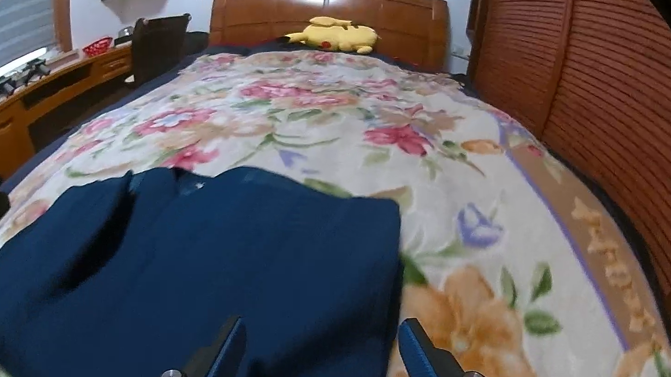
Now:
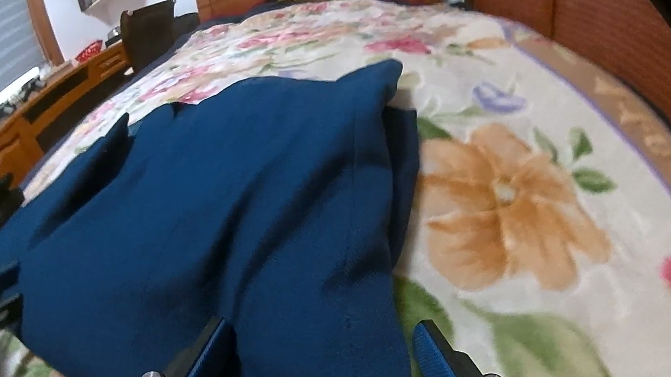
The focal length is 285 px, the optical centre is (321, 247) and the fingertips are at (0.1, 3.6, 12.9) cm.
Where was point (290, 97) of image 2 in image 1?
[293, 212]
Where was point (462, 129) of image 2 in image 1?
[439, 273]
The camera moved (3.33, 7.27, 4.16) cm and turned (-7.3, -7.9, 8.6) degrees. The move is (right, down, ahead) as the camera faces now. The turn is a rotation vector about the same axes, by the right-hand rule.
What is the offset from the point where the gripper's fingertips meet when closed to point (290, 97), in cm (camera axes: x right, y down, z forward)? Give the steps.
Match in image 1: (293, 212)
Lens distortion: too large to triangulate
Depth by eye ~ 21.7 cm
Right of the camera ~ -2.6 cm
Down from the camera ~ -12.7 cm
From the fingertips = (right, down, depth) - fingertips = (-2.6, -12.7, 21.7) - (0.1, 3.6, 12.9) = (-2.7, -16.3, 8.8) cm
Between the fingers? no
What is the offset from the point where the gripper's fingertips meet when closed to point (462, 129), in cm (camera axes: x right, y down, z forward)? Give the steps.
Match in image 1: (439, 273)
Lens distortion: too large to triangulate
Depth by eye ~ 20.4 cm
Right of the camera ~ 12.0 cm
Down from the camera ~ -10.0 cm
From the fingertips = (right, down, depth) - fingertips = (12.0, -10.0, 20.4) - (0.1, 3.6, 12.9) = (11.9, -13.6, 7.5) cm
Between the fingers? no
